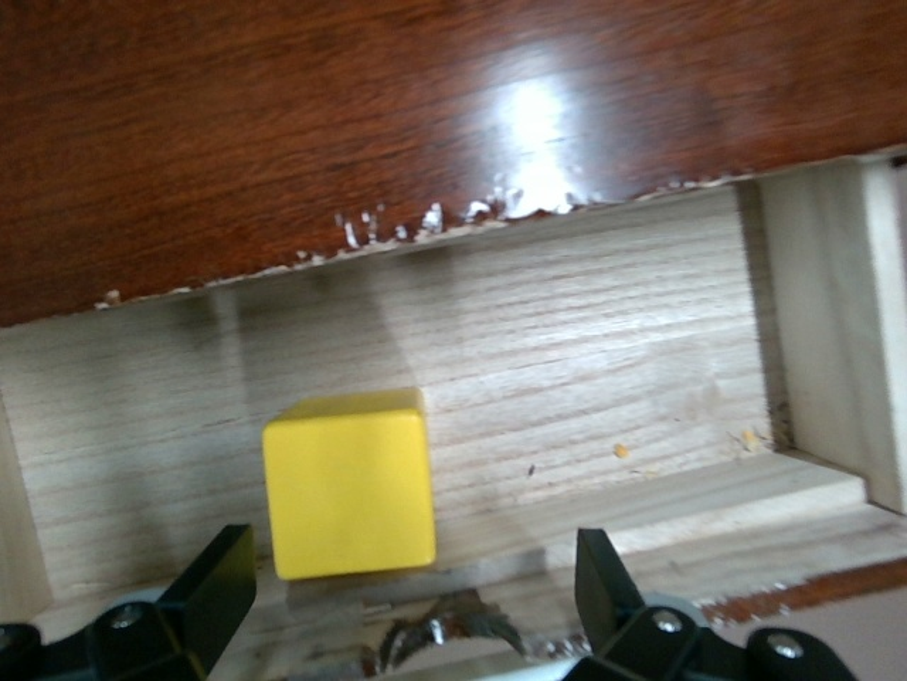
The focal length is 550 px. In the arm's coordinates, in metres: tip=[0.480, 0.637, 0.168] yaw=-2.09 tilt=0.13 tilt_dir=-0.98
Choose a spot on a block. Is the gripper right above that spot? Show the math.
Block: pixel (349, 483)
Spot straight below the gripper: (420, 536)
Offset right in the picture ≈ -0.022 m
Offset up in the picture ≈ 0.018 m
Picture right, in the arm's axes = (cos(yaw), sin(yaw)) = (cos(-2.09), sin(-2.09)) = (-0.496, -0.868)
Picture up, in the arm's axes = (-sin(yaw), cos(yaw)) = (0.868, -0.496)
Move = offset right × picture right + offset up × picture up = -0.022 × (-0.496, -0.868) + 0.018 × (0.868, -0.496) = (0.027, 0.010) m
Goal = tip + move = (0.480, 0.637) + (0.027, 0.010) = (0.507, 0.647) m
Distance to move = √(0.027² + 0.010²) = 0.029 m
Lined up (within 0.02 m)? 0.029 ≥ 0.02, so no
